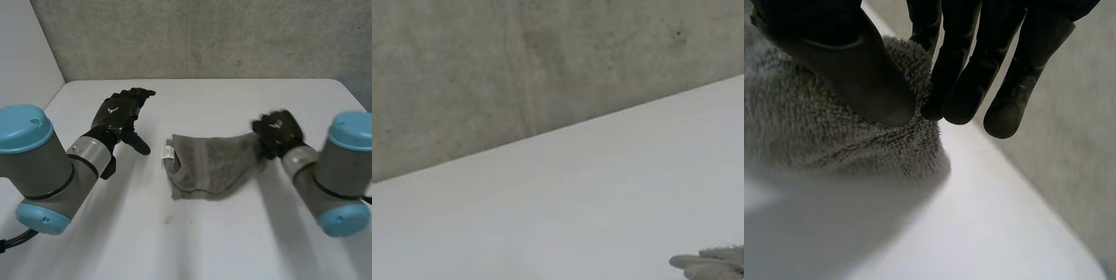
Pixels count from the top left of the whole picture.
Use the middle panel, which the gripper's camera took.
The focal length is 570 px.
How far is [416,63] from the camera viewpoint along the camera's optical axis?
623 millimetres

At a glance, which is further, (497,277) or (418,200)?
(418,200)

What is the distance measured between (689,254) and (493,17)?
36.0 cm

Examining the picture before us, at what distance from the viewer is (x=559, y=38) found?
0.666 m

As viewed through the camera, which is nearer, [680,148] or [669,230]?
[669,230]

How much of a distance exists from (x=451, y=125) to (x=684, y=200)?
29.0 cm

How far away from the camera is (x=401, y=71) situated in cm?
62.1

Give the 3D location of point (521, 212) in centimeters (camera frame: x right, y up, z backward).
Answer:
(-3.0, -6.2, -51.4)

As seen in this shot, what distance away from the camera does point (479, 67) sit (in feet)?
2.116

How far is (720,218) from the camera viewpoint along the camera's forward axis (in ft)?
1.427

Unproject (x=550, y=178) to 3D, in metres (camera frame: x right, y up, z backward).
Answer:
(-0.006, -0.036, -0.566)

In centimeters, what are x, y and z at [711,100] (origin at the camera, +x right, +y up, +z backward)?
(18.8, 4.8, -67.9)

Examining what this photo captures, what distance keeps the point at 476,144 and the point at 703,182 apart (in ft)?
0.909

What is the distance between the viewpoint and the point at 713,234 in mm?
419

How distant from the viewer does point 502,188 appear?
56.6cm

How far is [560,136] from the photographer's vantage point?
66.1 cm

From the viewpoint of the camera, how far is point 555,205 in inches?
20.16

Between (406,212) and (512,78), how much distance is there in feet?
0.635

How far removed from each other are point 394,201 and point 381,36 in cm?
17.0

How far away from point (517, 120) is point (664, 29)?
0.219 meters
